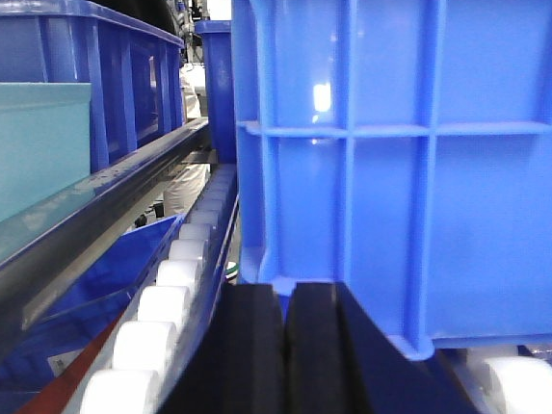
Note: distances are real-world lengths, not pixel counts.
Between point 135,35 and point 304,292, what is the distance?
0.56 metres

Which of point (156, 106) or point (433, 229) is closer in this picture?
point (433, 229)

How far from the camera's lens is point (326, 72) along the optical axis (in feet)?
0.60

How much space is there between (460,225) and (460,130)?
4.5 cm

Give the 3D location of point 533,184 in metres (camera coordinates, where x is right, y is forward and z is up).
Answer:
(0.106, 0.198, 0.009)

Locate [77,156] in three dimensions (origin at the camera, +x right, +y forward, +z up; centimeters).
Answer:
(-17.4, 42.2, 4.5)

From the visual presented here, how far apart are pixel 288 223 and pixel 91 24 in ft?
1.14

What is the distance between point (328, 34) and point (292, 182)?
0.204 feet

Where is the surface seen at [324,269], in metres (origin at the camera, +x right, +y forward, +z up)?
(0.021, 0.213, -0.028)

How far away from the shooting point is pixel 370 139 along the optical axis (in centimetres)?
18.8

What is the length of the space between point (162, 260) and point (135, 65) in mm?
329

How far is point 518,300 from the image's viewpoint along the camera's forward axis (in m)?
0.22

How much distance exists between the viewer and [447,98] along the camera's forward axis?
0.18 metres

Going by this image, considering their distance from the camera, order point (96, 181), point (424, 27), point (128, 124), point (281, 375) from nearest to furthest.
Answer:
1. point (281, 375)
2. point (424, 27)
3. point (96, 181)
4. point (128, 124)

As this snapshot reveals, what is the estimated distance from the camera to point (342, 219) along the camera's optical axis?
20.0cm

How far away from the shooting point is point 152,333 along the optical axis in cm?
24.3

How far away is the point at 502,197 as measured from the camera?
7.81 inches

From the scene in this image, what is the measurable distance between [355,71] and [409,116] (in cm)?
2.8

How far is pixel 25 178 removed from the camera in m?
0.34

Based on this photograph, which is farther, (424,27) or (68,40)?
(68,40)

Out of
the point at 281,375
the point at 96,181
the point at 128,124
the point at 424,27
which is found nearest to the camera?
the point at 281,375

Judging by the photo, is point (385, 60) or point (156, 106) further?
point (156, 106)

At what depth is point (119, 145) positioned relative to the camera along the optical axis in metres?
0.52
